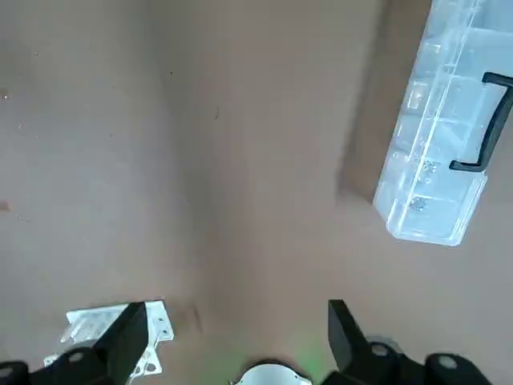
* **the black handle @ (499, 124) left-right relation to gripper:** right
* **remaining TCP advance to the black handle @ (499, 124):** 0.27 meters
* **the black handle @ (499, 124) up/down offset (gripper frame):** up by 0.12 meters
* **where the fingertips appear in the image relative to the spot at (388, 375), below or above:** above
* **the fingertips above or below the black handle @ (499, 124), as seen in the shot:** below
